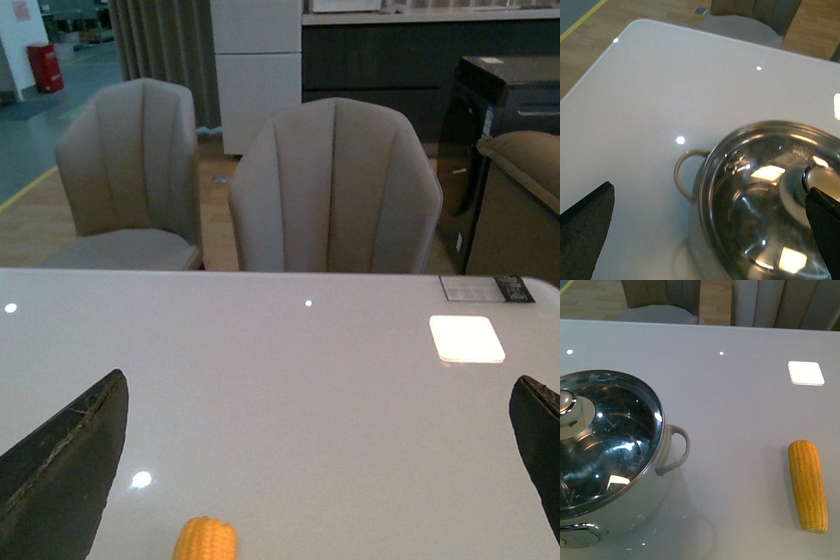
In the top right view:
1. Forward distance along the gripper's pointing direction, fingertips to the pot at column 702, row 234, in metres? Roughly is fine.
0.09
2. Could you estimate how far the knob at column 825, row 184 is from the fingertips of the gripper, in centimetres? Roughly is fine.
17
